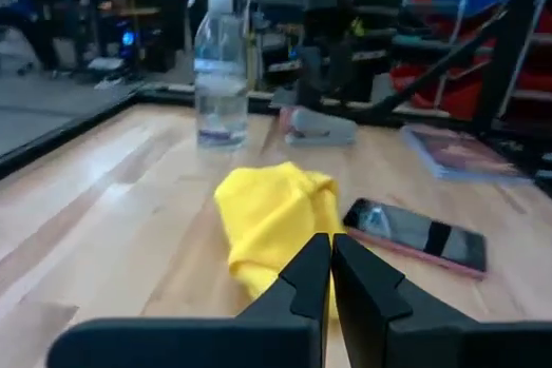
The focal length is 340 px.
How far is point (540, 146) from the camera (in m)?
0.780
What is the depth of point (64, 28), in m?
3.867
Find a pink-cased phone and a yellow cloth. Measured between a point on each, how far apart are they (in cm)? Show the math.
Pink-cased phone: pixel (434, 258), depth ≈ 36.2 cm
Yellow cloth: pixel (277, 200), depth ≈ 35.4 cm
Offset across the image ≈ 17.7 cm
Depth offset = 36.2 − 35.4 = 0.8 cm
Total distance = √(offset across the image² + depth offset²) = √(17.7² + 0.8²) = 17.7 cm
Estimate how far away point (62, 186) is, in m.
0.434
